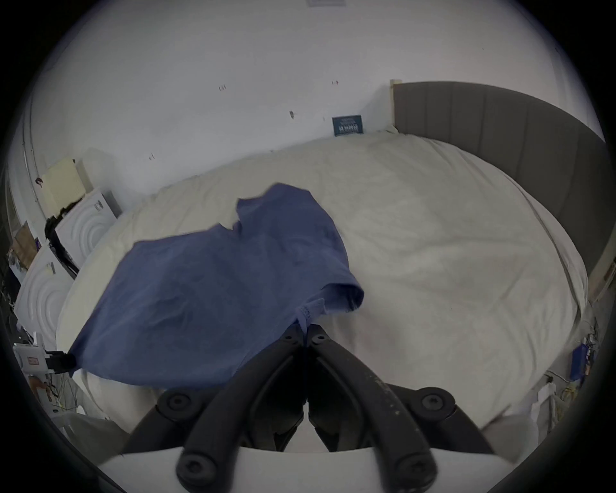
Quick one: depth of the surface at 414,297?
0.19 metres
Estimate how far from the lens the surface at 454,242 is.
0.23 metres
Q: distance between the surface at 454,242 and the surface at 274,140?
1.03 metres
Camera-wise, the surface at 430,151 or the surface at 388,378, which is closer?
the surface at 388,378
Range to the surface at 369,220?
0.30 metres
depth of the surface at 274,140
0.93 metres
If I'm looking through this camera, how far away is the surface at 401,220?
0.28 metres
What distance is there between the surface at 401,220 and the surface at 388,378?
0.24 metres
